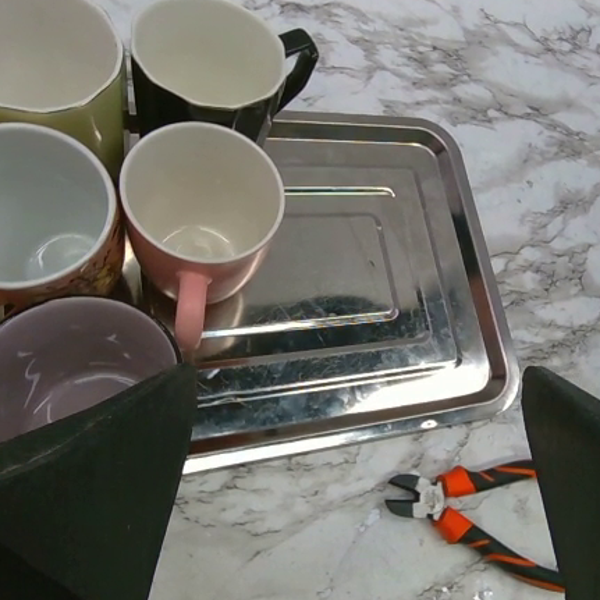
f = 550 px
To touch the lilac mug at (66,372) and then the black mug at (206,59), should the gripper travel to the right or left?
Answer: right
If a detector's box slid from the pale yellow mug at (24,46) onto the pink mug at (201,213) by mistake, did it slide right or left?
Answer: right
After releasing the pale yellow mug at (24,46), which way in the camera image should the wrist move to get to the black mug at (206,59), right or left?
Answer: right
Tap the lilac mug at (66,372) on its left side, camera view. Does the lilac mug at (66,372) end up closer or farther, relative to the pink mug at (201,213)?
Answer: closer
